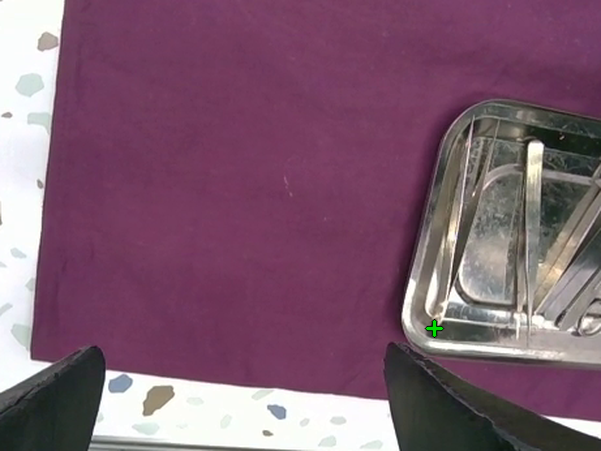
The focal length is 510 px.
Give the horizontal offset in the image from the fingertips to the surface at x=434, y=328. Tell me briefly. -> 12 centimeters right.
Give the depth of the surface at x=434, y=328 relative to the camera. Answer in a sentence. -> Its depth is about 33 centimeters.
